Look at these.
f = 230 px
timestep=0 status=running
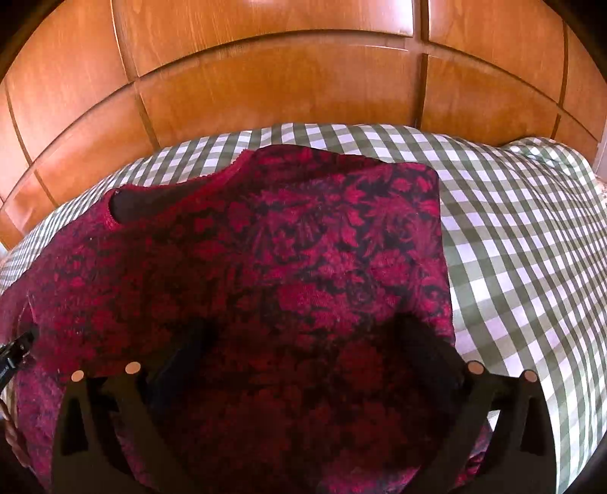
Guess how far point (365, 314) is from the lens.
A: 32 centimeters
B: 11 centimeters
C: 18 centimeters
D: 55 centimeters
B
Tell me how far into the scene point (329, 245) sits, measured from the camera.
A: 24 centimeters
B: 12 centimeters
B
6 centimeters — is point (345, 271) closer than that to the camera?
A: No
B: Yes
A
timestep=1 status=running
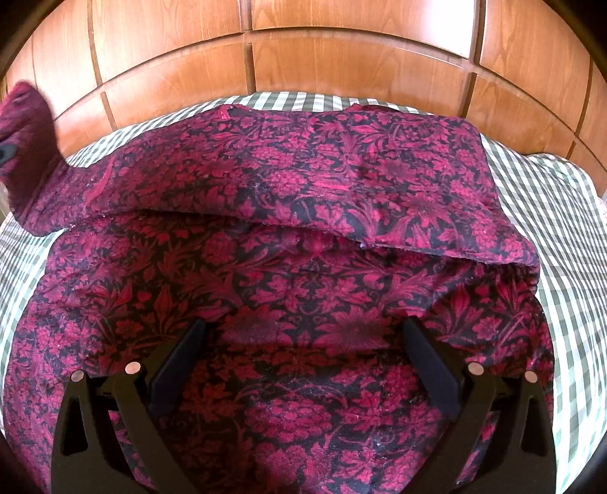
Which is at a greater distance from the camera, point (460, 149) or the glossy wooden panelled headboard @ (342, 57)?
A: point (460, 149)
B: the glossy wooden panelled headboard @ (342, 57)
B
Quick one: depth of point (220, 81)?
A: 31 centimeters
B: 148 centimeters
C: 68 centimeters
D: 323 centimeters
A
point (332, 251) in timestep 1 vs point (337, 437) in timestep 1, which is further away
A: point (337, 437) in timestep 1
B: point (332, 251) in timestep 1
B
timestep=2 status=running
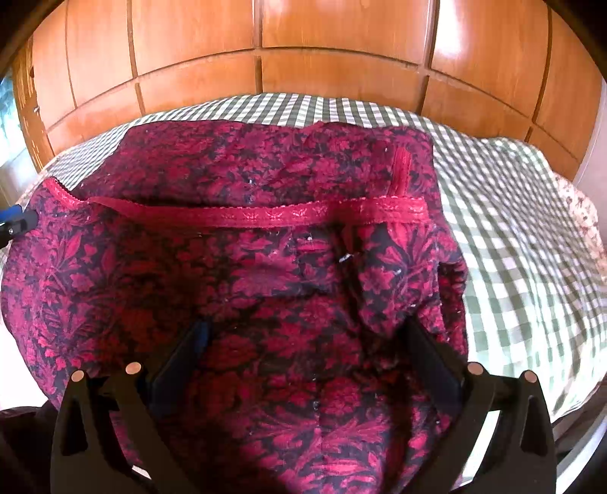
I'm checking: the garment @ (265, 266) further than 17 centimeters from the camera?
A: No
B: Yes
A
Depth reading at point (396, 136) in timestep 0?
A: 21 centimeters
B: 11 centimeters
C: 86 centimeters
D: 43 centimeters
A
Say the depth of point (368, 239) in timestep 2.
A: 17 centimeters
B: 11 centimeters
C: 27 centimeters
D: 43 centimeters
B
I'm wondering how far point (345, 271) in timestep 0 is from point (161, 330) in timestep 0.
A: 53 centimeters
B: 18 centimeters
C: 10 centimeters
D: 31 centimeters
C
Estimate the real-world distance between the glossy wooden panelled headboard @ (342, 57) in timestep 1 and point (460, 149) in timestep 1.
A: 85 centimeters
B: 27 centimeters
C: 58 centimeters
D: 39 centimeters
B
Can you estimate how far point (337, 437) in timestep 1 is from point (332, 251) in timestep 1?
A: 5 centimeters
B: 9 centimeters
B
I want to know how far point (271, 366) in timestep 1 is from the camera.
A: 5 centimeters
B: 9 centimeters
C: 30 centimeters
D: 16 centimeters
B
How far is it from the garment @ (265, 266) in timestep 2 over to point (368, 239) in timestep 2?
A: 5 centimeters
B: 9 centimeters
A
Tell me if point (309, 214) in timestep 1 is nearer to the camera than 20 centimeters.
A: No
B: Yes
B
